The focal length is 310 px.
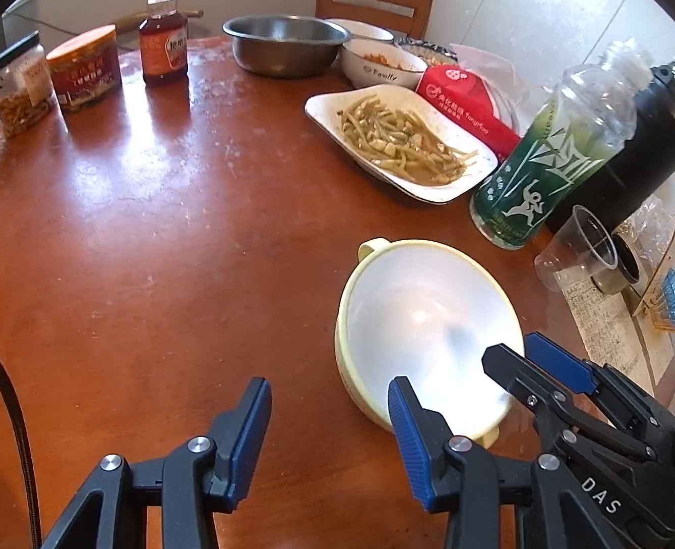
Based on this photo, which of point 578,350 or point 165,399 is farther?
point 578,350

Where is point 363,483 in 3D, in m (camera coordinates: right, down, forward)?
(0.015, 0.115, 0.144)

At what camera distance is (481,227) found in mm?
258

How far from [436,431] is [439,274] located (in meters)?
0.119

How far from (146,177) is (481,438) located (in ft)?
0.987

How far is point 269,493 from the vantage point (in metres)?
0.131

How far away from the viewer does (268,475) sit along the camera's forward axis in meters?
0.136

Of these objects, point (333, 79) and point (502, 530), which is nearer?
point (502, 530)

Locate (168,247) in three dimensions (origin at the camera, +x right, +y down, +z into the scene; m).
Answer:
(-0.115, -0.021, 0.189)

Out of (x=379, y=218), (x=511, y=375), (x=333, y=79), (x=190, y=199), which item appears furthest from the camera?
(x=333, y=79)

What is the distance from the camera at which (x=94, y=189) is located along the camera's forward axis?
19.9 cm

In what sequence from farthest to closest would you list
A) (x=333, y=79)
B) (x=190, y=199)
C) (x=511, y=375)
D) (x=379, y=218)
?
(x=333, y=79) > (x=379, y=218) > (x=190, y=199) > (x=511, y=375)

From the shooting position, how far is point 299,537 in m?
0.120

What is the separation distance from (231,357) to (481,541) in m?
0.155

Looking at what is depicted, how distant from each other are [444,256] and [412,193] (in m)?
0.061

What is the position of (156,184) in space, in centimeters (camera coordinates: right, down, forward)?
(-14.6, -7.7, 21.3)

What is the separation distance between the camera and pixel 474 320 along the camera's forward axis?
184mm

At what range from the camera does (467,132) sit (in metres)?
0.297

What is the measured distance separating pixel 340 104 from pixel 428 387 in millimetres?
264

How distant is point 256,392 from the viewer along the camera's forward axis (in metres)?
0.101

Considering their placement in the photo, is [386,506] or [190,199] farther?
[190,199]

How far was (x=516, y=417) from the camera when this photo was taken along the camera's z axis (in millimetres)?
183

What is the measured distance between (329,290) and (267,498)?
0.133 metres
